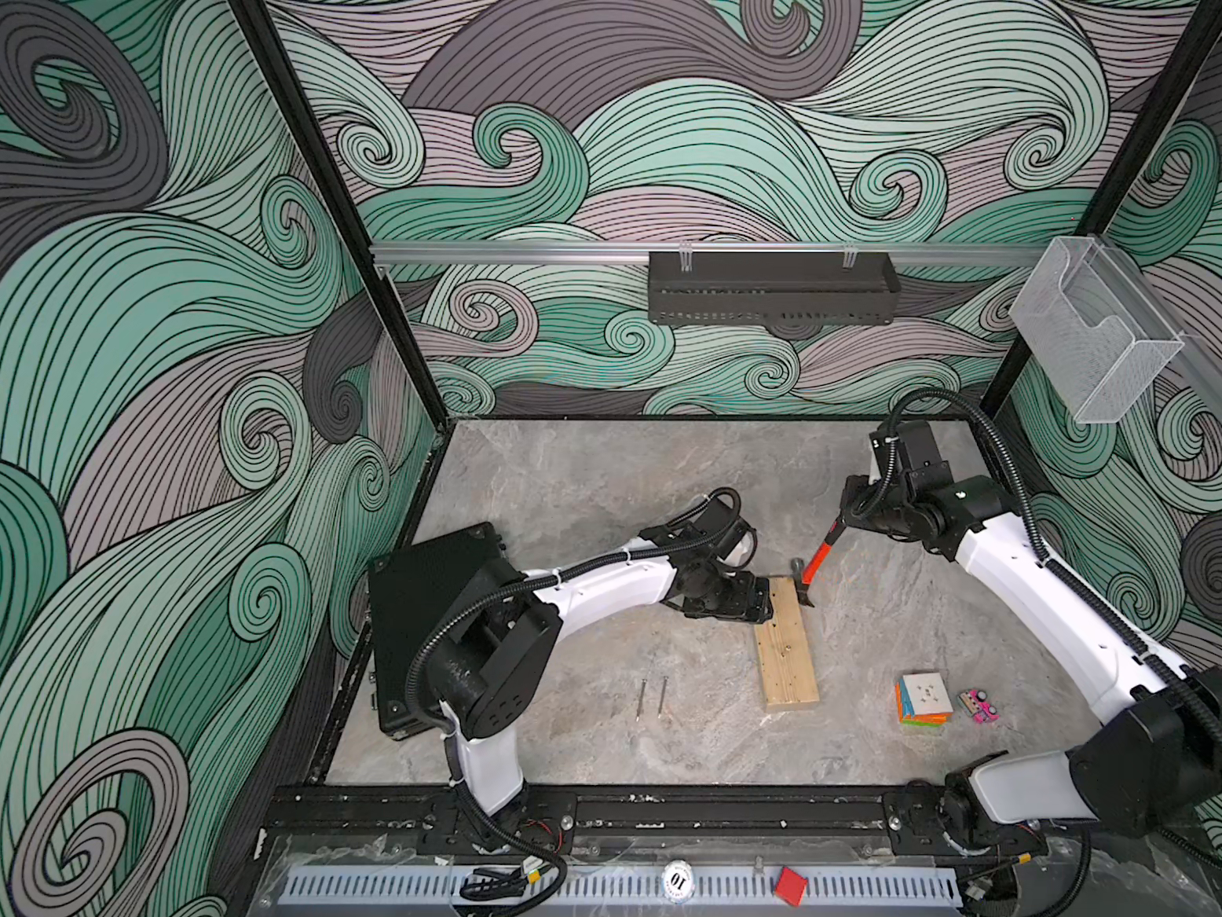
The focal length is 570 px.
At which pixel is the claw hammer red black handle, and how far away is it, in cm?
(804, 575), 94.1 cm
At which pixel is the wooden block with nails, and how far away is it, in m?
(789, 676), 0.842 m
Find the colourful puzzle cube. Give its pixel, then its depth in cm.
(920, 700), 80.3 cm
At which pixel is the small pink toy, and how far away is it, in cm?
(975, 701), 82.9 cm
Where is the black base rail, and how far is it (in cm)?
(561, 818), 74.8 cm
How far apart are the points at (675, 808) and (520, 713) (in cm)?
37.8
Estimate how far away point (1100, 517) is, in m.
0.937
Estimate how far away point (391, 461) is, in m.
1.086
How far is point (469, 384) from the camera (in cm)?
121.6
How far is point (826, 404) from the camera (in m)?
1.251
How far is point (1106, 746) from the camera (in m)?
0.431
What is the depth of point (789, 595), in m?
0.925
